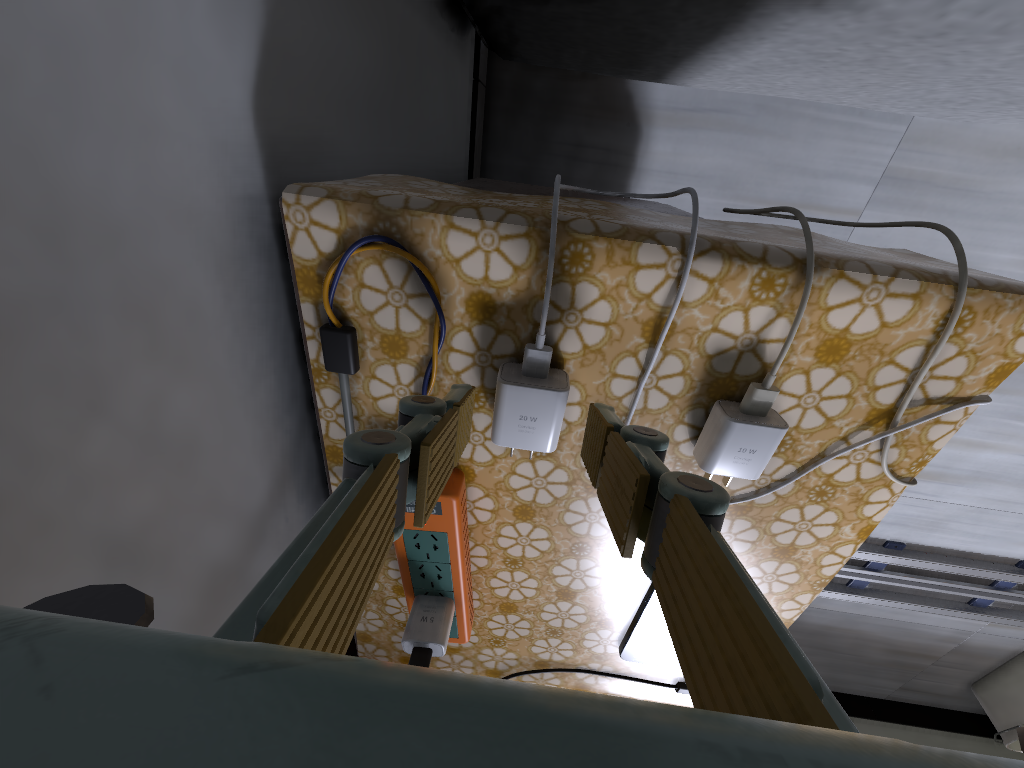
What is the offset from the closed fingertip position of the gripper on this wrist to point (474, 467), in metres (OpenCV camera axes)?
(-0.036, 0.035, 0.087)

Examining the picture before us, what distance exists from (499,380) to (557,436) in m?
0.051

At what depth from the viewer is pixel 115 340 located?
15.4 cm

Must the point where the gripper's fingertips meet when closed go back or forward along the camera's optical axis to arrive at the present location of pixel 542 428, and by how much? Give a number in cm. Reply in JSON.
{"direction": "forward", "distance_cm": 3.0}

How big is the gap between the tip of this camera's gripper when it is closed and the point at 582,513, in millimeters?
133

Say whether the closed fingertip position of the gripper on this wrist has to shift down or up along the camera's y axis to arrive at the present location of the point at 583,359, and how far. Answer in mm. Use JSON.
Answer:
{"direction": "up", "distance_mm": 41}

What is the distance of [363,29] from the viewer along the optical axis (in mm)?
307

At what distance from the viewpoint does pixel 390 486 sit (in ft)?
0.369

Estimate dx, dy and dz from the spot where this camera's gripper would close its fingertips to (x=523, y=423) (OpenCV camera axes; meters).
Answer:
(-0.002, -0.003, 0.030)

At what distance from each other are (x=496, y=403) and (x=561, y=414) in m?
0.038

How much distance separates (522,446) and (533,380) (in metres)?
0.044

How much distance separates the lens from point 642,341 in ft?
0.737

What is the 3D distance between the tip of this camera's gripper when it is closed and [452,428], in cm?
4.8

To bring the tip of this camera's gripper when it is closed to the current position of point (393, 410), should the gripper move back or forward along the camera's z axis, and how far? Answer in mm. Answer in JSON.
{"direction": "forward", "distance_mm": 67}

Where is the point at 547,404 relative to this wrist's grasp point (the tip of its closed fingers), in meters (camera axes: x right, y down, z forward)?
(0.012, -0.015, 0.022)

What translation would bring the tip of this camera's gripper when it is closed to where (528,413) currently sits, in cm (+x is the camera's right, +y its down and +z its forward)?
(0.1, -0.9, 2.6)

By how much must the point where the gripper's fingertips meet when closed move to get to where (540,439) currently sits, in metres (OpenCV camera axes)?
(0.009, 0.007, 0.035)

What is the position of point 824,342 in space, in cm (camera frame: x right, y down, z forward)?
(17.4, -2.3, 21.5)

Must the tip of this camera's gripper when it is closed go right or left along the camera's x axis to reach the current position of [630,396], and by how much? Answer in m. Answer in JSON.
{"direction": "right", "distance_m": 0.066}

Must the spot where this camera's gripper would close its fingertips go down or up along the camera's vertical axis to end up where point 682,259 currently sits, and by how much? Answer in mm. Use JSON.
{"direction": "up", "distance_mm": 90}
